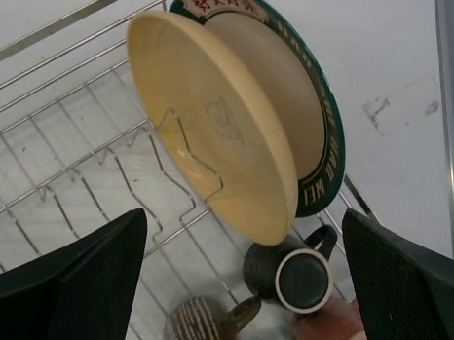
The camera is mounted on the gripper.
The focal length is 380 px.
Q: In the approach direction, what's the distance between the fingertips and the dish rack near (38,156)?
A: 15.8 centimetres
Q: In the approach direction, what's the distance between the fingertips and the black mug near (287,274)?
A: 4.1 centimetres
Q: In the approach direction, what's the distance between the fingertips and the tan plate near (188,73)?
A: 15.5 centimetres
